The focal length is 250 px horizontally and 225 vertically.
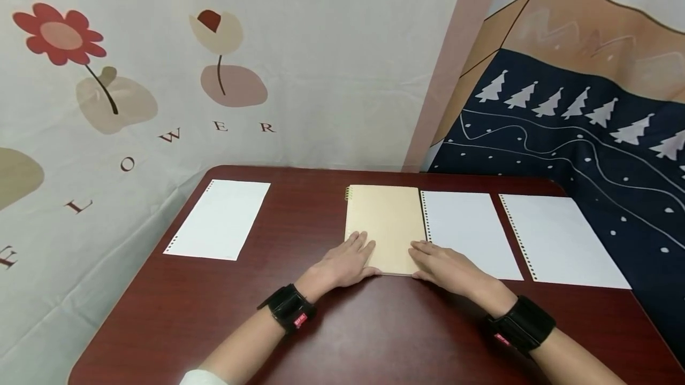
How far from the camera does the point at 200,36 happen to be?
1.527 ft

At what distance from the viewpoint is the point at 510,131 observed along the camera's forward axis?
0.592 metres

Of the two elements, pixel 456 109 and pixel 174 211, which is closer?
pixel 456 109

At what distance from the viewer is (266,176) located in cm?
74.4

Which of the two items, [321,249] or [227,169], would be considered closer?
[321,249]

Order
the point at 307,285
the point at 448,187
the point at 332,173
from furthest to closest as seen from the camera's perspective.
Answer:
1. the point at 332,173
2. the point at 448,187
3. the point at 307,285

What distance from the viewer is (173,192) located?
67.8 cm

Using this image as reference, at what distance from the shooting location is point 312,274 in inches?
16.55

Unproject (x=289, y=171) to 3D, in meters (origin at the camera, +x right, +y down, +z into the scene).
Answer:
(-0.160, -0.069, 0.761)

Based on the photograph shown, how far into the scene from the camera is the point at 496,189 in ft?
2.158

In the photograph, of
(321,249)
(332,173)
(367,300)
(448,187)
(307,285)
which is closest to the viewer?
(307,285)

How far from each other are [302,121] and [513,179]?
60.1cm

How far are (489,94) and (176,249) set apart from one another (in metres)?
0.791

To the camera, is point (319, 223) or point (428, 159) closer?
point (319, 223)

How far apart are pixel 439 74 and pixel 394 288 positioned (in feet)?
1.562

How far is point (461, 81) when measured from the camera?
0.505 meters

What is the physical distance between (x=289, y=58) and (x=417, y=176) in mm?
469

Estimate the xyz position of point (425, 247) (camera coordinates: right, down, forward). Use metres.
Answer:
(0.171, 0.126, 0.509)

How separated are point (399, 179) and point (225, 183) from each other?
0.496 meters

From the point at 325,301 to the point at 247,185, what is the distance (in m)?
0.411

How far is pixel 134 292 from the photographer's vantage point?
0.516 meters

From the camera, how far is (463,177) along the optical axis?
0.718m

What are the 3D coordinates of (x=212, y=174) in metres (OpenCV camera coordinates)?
(-0.385, -0.058, 0.741)
